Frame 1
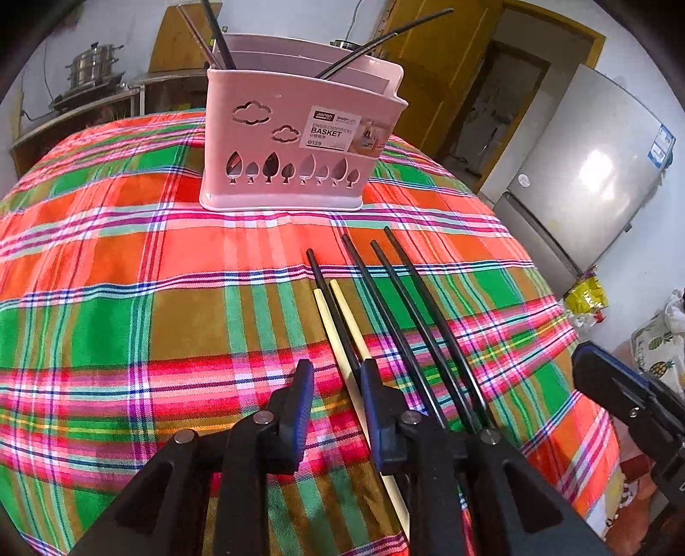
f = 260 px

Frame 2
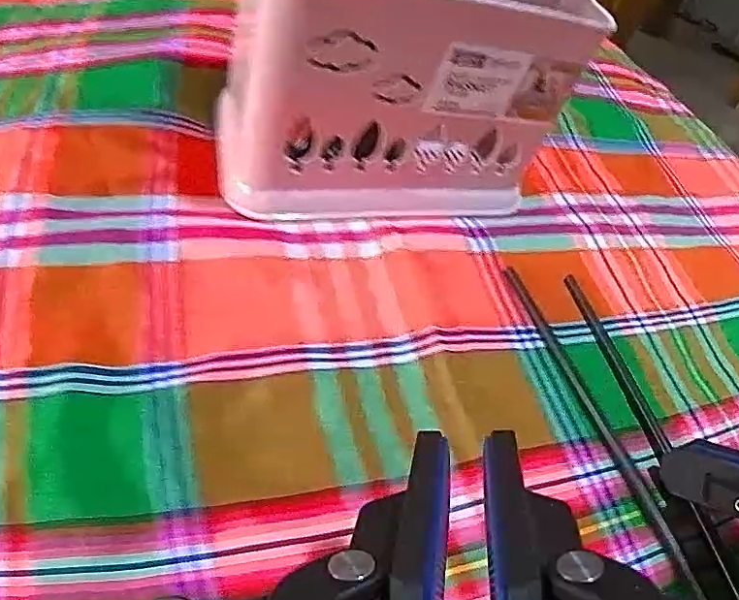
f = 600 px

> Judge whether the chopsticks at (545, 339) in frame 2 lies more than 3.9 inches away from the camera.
yes
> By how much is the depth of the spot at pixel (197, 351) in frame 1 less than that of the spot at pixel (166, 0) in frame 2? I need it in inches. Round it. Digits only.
9
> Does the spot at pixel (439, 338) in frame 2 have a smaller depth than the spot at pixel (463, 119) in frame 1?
yes
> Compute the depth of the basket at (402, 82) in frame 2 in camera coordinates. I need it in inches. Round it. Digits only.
9
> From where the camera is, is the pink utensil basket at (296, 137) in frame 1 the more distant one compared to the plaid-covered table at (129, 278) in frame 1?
yes
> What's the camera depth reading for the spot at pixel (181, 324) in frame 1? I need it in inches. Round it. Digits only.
5
